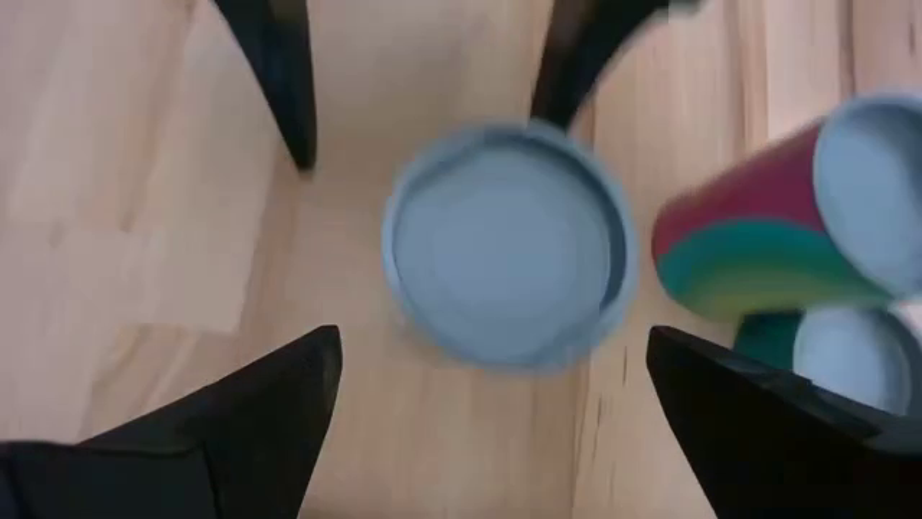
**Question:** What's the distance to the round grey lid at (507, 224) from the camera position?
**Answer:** Estimated at 0.124 metres.

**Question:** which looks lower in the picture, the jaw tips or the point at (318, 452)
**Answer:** The point at (318, 452) is lower in the picture.

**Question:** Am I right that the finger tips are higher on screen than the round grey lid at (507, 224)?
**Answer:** No.

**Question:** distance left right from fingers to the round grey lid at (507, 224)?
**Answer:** Probably 0.003 metres to the right.

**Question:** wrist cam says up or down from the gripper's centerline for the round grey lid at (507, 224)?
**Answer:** Go up.

